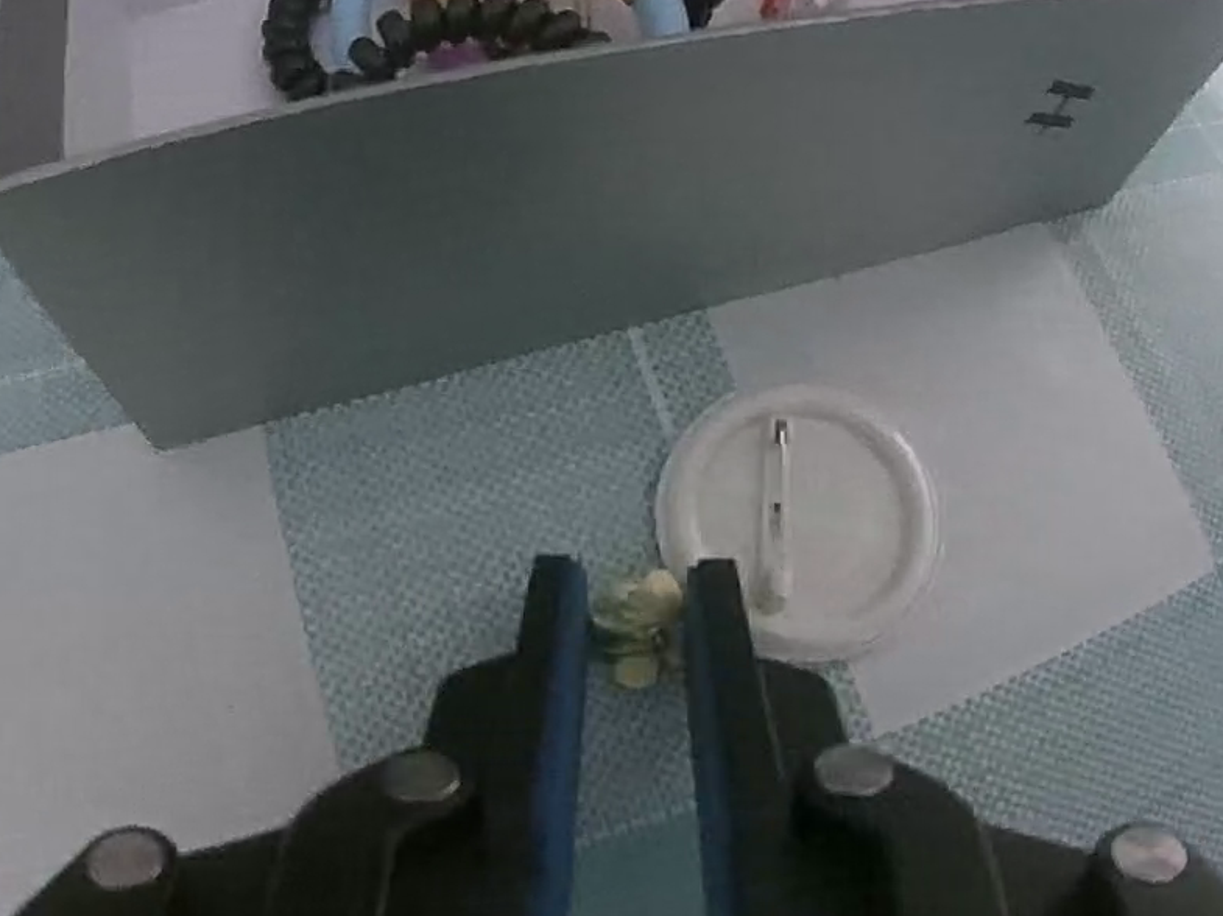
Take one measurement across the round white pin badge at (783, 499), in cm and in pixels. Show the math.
True span: about 4.1 cm
Opposite edges: (696, 423), (909, 610)
Span in the image = sqrt((909 - 696)^2 + (610 - 423)^2) = 283 px
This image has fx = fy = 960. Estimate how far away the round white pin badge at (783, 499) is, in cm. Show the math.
Depth = focal length * true span / span in the image = 960 * 4.1 / 283 = 13.9 cm
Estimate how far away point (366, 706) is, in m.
0.117
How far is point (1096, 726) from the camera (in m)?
0.126
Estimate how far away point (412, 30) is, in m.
0.132
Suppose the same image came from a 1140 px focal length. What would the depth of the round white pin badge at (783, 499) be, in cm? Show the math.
Depth = focal length * true span / span in the image = 1140 * 4.1 / 283 = 16.5 cm
